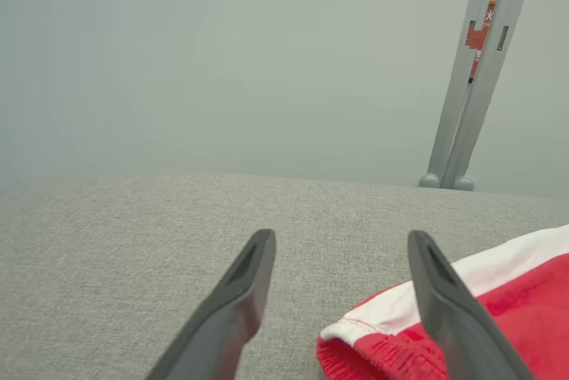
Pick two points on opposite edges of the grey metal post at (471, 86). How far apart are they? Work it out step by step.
Physical size ~ 7.8 cm
Endpoints: (449, 81), (493, 92)
Size in the image = sqrt((493 - 449)**2 + (92 - 81)**2) = 45 px
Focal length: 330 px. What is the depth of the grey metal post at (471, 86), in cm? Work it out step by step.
Distance from the camera = focal length * physical size / size in the image = 330 * 7.8 / 45 = 57.2 cm
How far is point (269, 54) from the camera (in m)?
0.532
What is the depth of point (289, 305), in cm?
19.9
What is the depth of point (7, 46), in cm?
53.1
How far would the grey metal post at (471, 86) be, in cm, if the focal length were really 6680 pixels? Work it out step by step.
Distance from the camera = focal length * physical size / size in the image = 6680 * 7.8 / 45 = 1157.9 cm
